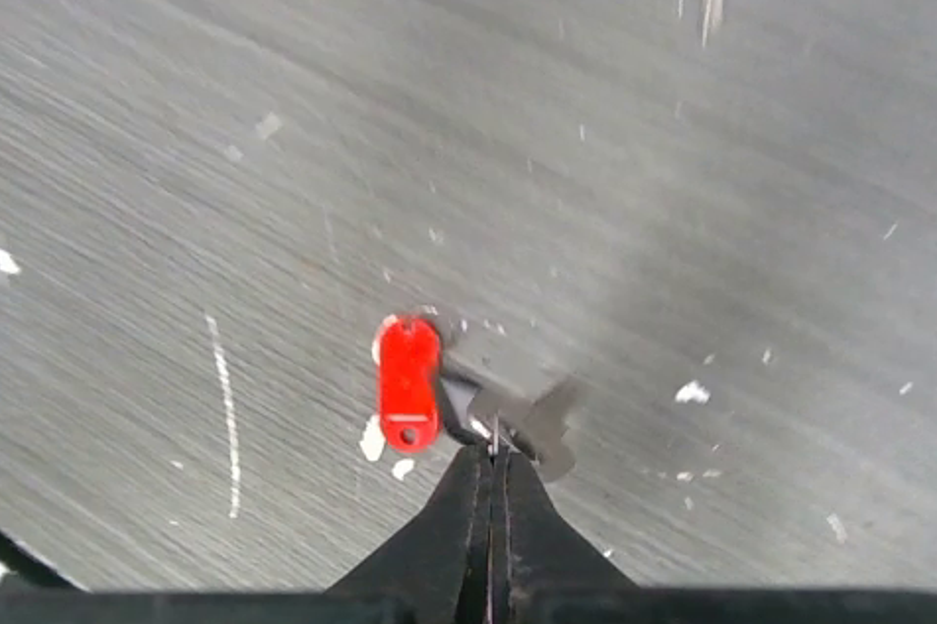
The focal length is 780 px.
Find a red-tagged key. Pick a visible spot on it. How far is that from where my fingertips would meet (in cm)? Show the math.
Where the fingertips would meet: pixel (491, 467), depth ≈ 14.9 cm
Red-tagged key: pixel (410, 347), depth ≈ 27.4 cm
Forward = object depth - fingertip depth = 27.4 - 14.9 = 12.5 cm
Right of the fingertips ≈ -3.1 cm
Down from the fingertips ≈ -2.7 cm
Straight-line distance = √(forward² + right² + down²) = √(12.5² + (-3.1)² + (-2.7)²) = 13.2 cm
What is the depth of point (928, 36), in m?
0.245
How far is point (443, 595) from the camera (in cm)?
7.8
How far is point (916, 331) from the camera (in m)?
0.248
